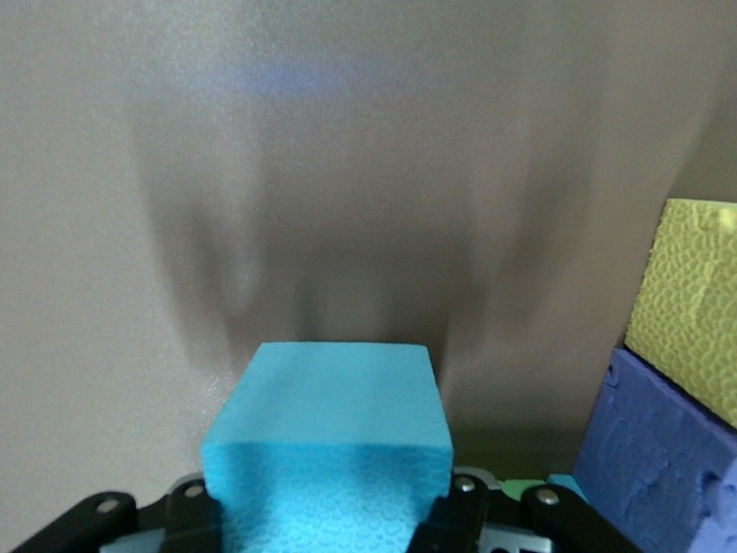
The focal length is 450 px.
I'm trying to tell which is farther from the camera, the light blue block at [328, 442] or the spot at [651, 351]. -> spot at [651, 351]
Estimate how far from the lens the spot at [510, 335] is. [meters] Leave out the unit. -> 0.170
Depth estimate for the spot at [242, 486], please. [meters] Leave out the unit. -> 0.102
